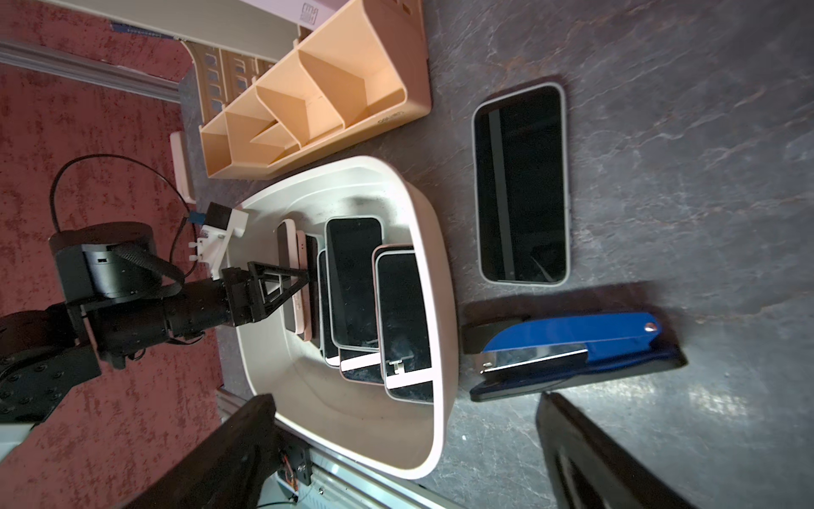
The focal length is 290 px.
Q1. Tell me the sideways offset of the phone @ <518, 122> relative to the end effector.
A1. 9.4 cm to the right, roughly.

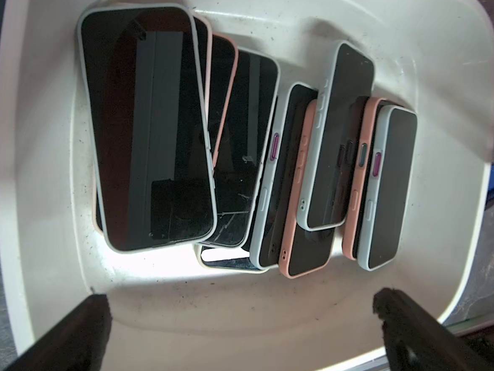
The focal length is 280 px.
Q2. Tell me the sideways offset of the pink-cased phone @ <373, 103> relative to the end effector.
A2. 11.8 cm to the right, roughly.

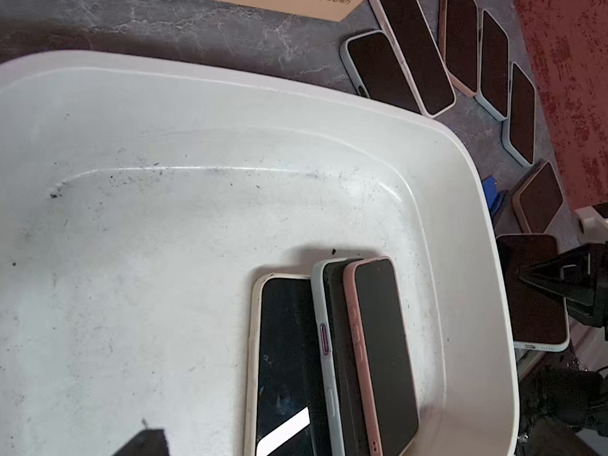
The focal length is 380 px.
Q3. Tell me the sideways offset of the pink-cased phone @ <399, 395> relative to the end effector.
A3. 3.9 cm to the right, roughly.

